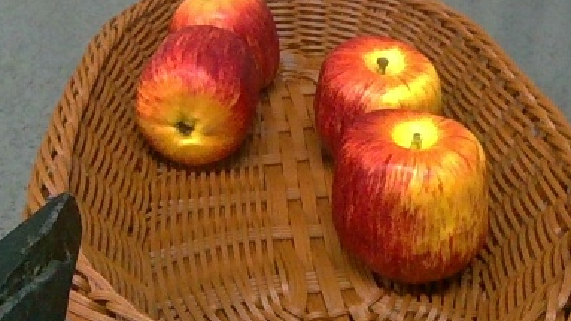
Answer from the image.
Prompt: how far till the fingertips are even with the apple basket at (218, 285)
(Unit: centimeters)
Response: 10.2

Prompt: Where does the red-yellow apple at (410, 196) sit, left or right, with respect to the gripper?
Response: right

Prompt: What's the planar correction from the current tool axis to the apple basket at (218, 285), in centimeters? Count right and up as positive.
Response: [-3.0, -13.9]

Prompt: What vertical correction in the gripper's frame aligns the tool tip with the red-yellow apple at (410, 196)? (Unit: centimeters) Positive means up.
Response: -8.5

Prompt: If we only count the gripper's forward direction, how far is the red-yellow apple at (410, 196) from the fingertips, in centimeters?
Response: 9.8

